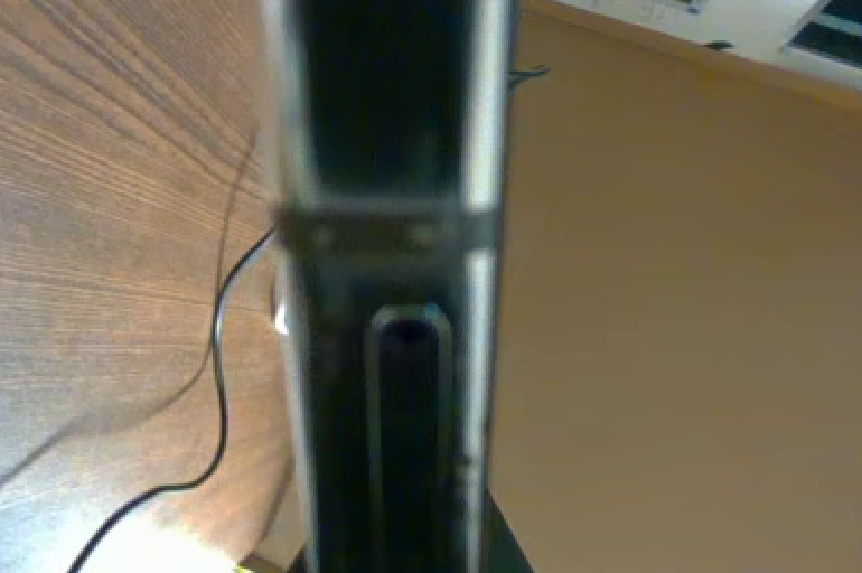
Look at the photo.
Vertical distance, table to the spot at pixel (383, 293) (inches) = 6.7
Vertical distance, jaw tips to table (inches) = 6.9
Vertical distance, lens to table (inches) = 7.0
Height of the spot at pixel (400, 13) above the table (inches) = 6.5
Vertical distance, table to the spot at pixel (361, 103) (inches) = 6.5
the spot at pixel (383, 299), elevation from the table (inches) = 6.7
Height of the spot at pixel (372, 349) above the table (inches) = 6.7
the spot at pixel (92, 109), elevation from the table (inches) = 0.0
